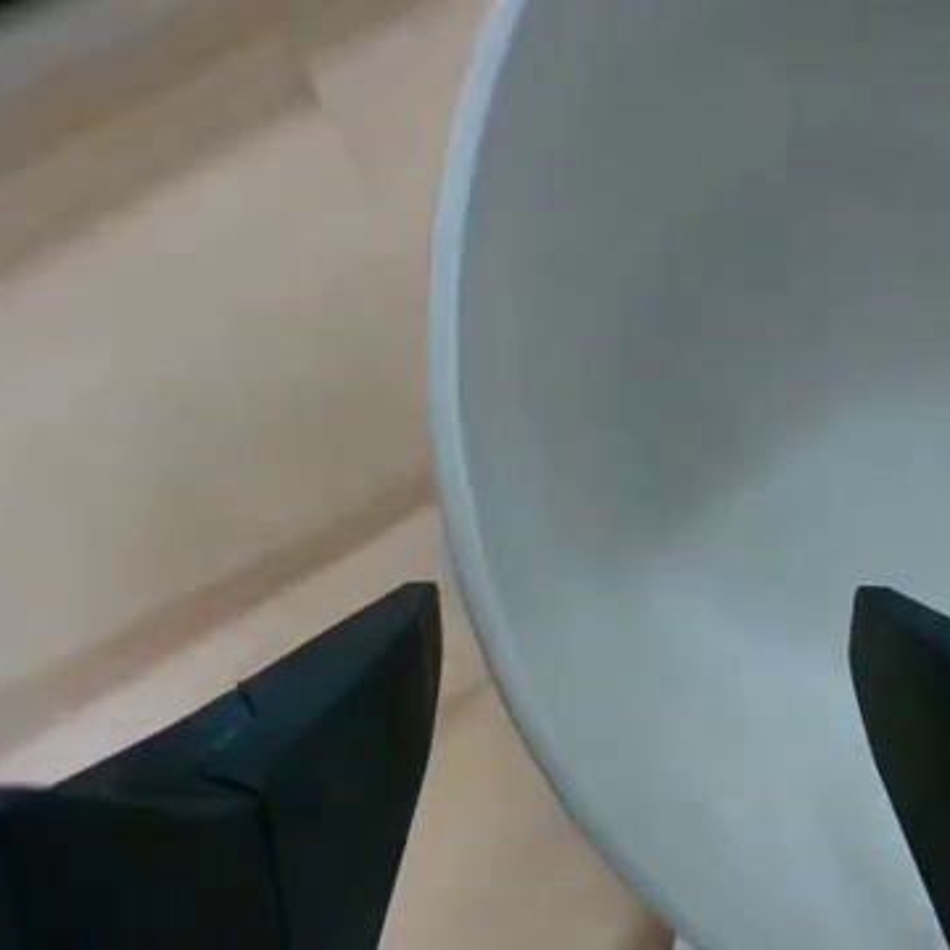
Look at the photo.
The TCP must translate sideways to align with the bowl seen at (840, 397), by 4 cm to the right.
